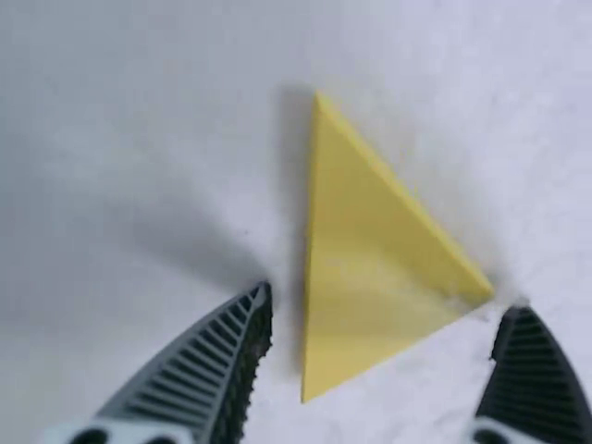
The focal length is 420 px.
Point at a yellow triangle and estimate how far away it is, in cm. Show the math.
Location: (383, 265)
Endpoints: (307, 247), (462, 252)
Apparent size = sqrt((462 - 307)**2 + (252 - 247)**2) = 155 px
Physical size ~ 4.2 cm
Depth = focal length * physical size / apparent size = 420 * 4.2 / 155 = 11.4 cm
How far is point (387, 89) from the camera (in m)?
0.092
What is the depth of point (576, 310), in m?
0.125
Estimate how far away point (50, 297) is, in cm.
12.4
